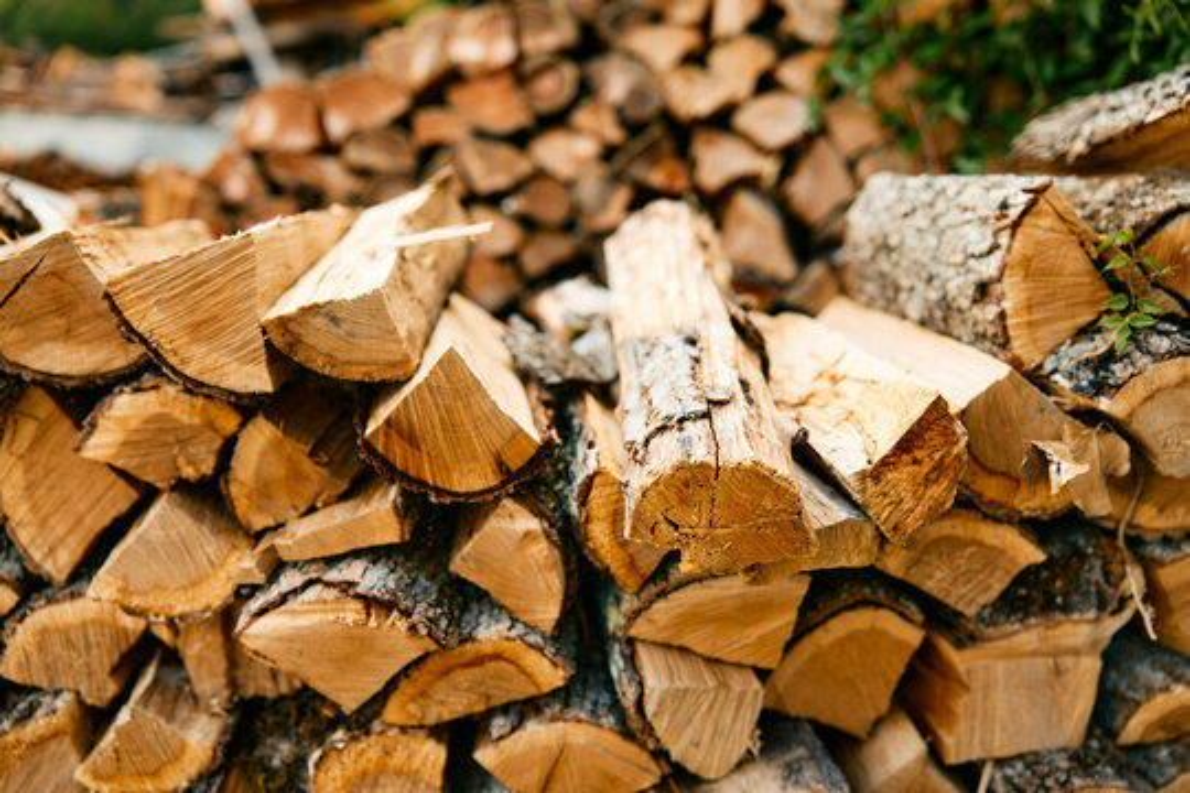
Before I do anything, I need to know how wide the bark-covered log at [977, 261] is. (Unit: mm)
Answer: 144 mm.
Compare the depth of the chopped log at [697, 404] and the bark-covered log at [977, 261]. Which is farther?
Answer: The bark-covered log.
